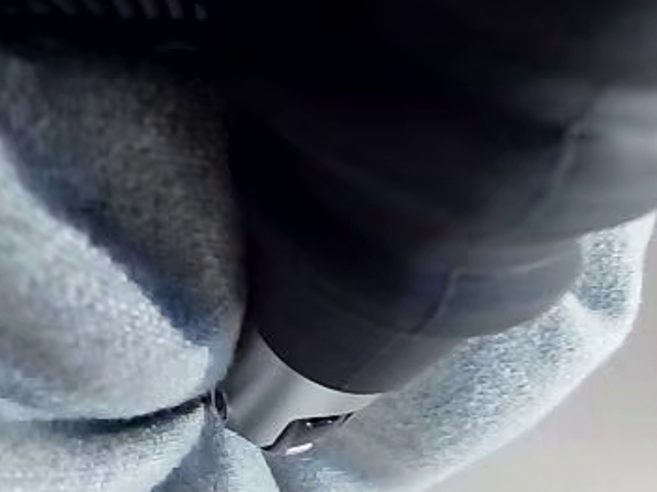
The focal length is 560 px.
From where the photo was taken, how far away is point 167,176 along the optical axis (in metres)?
0.063

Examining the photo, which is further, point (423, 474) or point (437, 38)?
point (423, 474)

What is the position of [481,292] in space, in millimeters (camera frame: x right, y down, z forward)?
(19, 6, 74)

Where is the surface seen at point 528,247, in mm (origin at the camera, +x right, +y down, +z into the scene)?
(23, 1, 70)

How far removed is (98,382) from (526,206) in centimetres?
5.0

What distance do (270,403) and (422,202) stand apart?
0.040 m

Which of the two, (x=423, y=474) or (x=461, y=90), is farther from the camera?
(x=423, y=474)

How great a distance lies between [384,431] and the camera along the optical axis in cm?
10.6

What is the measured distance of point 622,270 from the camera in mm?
102

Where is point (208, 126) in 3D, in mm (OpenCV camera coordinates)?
(-14, -14, 65)

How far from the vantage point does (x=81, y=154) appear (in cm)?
6.1

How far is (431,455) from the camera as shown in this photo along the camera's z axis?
0.105m

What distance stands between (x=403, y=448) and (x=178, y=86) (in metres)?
0.076

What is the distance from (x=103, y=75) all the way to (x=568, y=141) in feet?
0.158

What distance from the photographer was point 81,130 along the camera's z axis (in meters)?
0.061

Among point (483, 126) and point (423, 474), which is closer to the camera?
point (483, 126)

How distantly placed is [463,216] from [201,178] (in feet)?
0.095

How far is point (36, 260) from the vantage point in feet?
0.188

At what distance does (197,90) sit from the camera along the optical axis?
0.065 m

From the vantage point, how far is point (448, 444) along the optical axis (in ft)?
0.339
